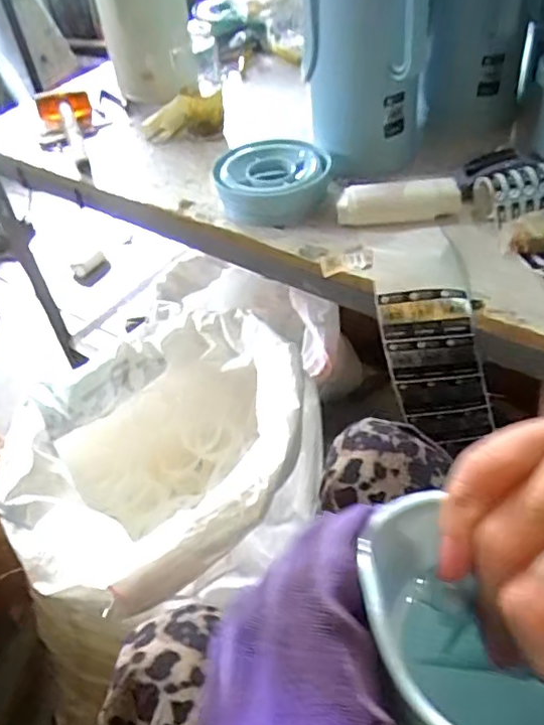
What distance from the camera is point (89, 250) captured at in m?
1.83

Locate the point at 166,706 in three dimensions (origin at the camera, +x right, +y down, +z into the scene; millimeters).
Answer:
(-76, 248, 428)

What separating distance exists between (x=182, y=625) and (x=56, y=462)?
0.25m

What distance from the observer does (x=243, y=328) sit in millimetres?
769

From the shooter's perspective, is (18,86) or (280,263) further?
(18,86)

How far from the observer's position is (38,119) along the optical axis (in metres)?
1.03

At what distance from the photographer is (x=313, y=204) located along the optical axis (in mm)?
770

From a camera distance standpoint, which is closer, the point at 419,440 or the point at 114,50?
the point at 419,440

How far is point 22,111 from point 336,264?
2.335 feet

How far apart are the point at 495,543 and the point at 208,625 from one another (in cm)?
37.5

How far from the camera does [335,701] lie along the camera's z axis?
0.13 meters

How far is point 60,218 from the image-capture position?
1.82m

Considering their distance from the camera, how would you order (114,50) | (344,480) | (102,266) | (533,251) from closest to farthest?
(344,480) → (533,251) → (114,50) → (102,266)

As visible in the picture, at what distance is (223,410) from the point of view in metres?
0.81

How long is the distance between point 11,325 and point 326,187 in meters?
1.19

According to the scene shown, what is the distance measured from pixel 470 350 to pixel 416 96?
402 mm

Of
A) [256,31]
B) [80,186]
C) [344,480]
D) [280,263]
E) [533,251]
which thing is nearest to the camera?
[344,480]

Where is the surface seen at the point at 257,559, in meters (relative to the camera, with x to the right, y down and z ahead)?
(-0.015, 0.199, 0.600)

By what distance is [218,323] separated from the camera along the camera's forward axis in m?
0.78

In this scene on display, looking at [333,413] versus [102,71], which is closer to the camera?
[102,71]

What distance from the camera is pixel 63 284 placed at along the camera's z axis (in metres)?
1.74

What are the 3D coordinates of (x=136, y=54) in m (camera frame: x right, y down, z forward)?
(-0.236, -0.535, 1.044)

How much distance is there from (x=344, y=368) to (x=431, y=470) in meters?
0.71
